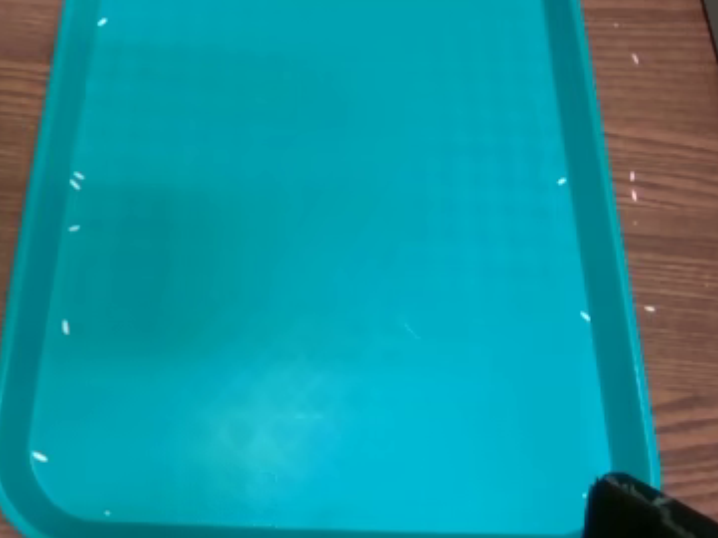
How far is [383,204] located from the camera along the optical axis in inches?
13.73

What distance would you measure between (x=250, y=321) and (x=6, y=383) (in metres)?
0.111

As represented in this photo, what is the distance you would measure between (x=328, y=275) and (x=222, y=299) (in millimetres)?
54

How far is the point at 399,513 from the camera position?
0.296 m

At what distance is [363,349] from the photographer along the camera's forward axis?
318 mm

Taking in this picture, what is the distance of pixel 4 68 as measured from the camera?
32.3 centimetres

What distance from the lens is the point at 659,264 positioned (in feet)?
1.262

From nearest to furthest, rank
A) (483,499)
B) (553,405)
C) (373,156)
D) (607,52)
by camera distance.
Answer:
(483,499) < (553,405) < (373,156) < (607,52)

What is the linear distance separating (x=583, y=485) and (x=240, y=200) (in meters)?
0.217

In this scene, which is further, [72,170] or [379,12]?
[379,12]

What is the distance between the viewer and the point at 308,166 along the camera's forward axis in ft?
1.132

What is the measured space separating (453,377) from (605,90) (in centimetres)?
21.7

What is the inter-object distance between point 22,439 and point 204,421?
7.8 centimetres

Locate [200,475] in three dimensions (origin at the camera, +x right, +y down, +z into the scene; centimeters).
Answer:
(-7.0, 9.1, 27.7)

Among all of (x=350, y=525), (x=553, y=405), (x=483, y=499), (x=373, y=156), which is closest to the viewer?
(x=350, y=525)

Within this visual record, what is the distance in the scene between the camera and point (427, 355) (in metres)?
0.326

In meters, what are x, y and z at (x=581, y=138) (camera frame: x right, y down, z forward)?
(0.126, -0.075, 0.390)

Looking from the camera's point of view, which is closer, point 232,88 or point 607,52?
point 232,88

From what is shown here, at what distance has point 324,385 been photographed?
1.005ft

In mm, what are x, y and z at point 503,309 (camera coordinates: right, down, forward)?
(73, 21, 345)

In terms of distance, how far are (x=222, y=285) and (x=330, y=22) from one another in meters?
0.177

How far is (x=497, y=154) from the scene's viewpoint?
1.244 feet
